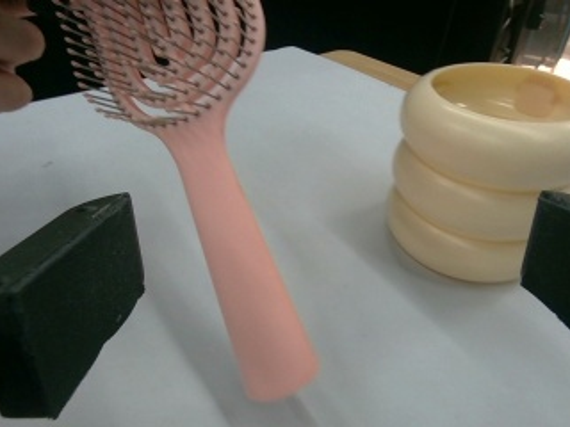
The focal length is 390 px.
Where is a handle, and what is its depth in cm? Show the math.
Position in the image: (276, 358)
Opposite edges: (203, 135), (288, 396)
Span in the image = √((288 - 203)² + (396 - 135)²) = 274 px
Physical span ≈ 10.3 cm
Depth = focal length · physical span / span in the image = 390 · 10.3 / 274 = 14.7 cm
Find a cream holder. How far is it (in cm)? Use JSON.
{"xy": [508, 128], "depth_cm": 17.0}
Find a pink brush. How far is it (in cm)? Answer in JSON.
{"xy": [200, 56], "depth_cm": 13.6}
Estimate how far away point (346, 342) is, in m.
0.197
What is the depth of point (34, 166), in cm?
32.4
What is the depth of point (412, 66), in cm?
129.4
